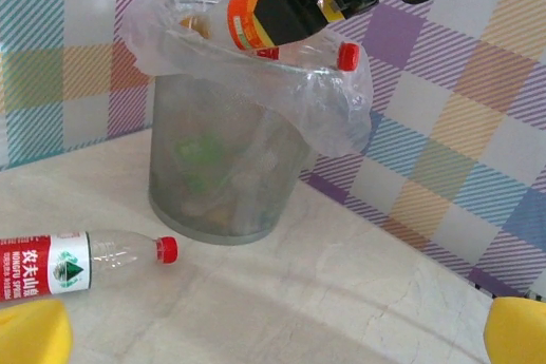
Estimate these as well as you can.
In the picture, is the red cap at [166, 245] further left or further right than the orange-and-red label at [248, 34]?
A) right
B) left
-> B
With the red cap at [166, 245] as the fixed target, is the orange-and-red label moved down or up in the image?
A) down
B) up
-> A
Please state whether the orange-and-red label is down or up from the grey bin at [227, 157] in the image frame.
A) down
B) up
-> B
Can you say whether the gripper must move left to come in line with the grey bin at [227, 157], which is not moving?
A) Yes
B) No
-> A
